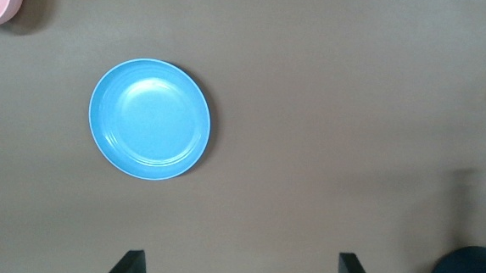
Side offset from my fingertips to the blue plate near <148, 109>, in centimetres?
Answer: left 18.1
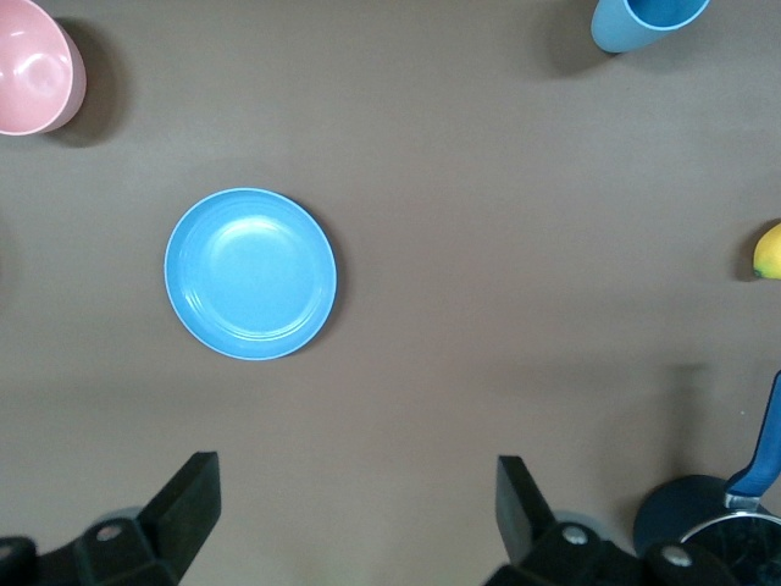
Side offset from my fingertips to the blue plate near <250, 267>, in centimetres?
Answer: left 15.4
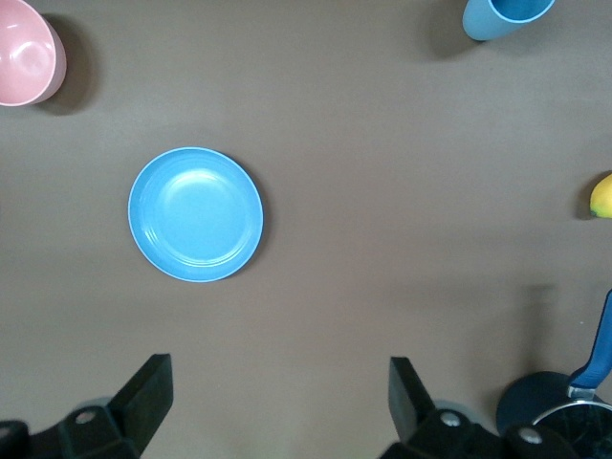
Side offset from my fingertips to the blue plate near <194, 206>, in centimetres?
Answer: left 15.6
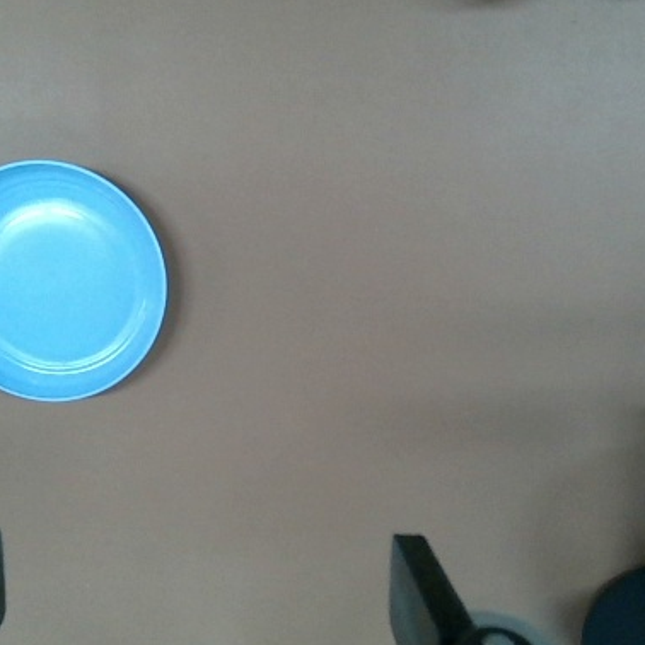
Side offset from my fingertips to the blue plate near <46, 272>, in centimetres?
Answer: left 15.4
